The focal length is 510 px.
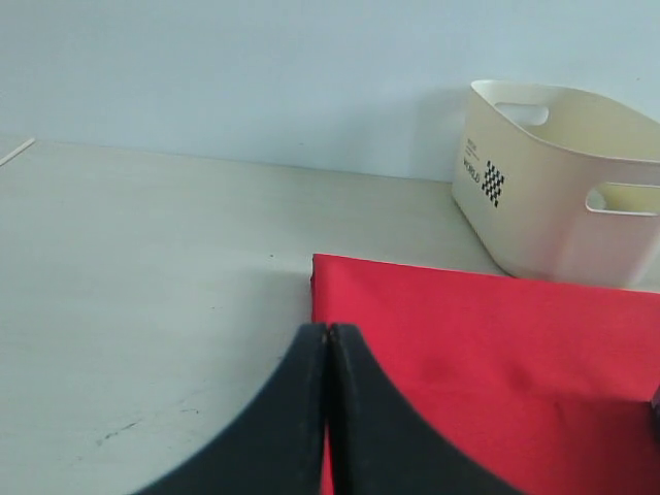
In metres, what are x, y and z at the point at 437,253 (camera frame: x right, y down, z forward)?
(0.117, 0.030, 0.541)

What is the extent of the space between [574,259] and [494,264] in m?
0.08

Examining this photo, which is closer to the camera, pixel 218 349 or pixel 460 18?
pixel 218 349

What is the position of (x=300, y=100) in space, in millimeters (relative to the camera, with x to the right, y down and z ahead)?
(-35, -159, 652)

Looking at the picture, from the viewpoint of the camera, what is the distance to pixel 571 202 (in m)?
0.45

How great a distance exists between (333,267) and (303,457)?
1.246ft

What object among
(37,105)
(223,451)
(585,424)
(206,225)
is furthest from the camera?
(37,105)

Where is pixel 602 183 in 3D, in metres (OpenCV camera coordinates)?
(0.230, -0.035, 0.429)

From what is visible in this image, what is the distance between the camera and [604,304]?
455mm

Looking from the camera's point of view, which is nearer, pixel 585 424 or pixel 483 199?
pixel 585 424

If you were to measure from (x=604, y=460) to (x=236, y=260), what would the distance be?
0.33 metres

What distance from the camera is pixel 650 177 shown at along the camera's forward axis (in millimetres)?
424

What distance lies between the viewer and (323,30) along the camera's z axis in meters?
0.60

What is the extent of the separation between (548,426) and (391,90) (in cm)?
43.5

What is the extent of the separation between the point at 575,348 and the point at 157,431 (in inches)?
12.41

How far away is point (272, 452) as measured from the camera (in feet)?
0.22

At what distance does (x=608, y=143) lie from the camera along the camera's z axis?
1.963ft

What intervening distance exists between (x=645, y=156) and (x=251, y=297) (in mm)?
436

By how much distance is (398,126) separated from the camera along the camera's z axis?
67.0 cm

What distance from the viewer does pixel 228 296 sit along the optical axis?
43.7 centimetres

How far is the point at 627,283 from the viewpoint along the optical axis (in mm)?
507

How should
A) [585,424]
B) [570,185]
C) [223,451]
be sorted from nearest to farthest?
[223,451]
[585,424]
[570,185]

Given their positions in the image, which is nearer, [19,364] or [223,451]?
[223,451]
